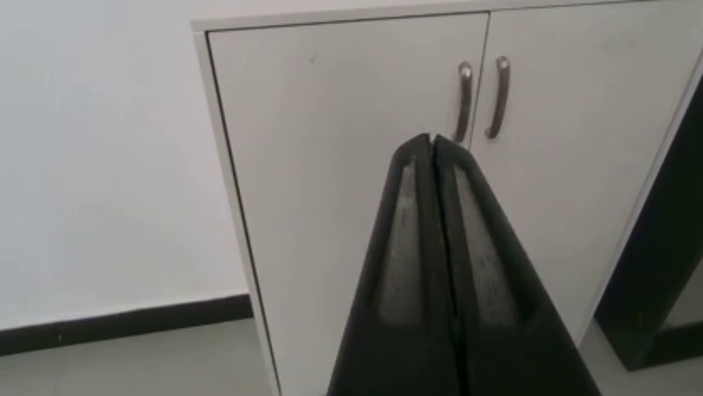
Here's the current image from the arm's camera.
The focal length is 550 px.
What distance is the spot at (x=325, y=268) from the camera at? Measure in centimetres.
approx. 76.0 centimetres
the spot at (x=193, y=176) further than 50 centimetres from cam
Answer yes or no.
yes
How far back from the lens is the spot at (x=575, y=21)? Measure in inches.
approx. 22.3 inches
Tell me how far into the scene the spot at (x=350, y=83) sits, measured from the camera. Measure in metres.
approx. 0.560 metres
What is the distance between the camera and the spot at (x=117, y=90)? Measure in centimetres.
approx. 83.5 centimetres
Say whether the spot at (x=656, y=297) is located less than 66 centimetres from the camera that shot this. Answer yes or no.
no
